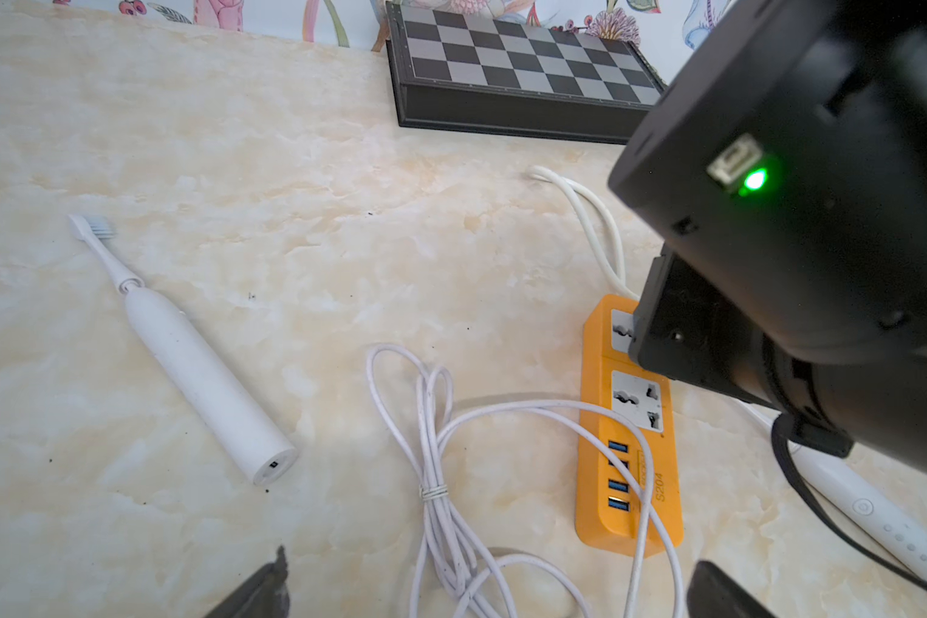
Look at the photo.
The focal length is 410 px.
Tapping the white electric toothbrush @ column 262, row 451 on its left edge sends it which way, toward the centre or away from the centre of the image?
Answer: toward the centre
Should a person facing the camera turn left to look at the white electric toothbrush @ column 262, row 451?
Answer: no
